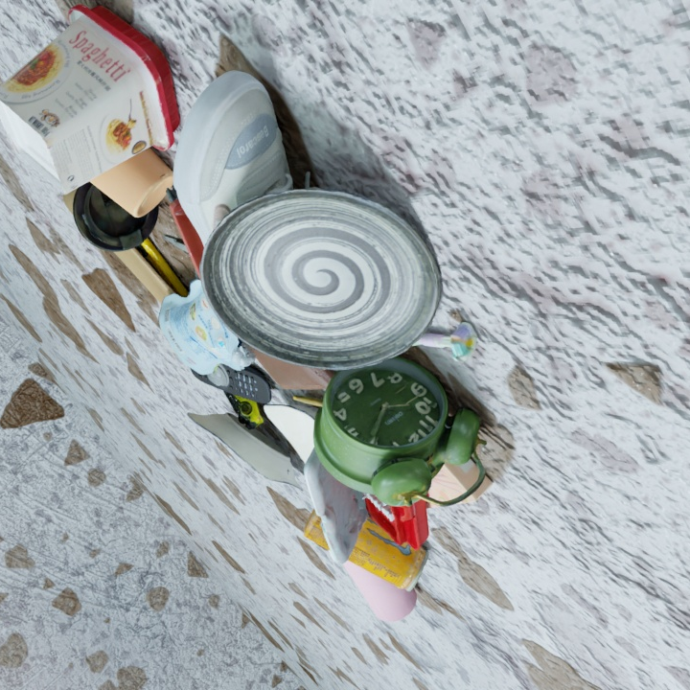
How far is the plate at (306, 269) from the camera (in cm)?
65.6
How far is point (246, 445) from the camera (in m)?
1.206
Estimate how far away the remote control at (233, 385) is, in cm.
112.5
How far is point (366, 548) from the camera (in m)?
1.035
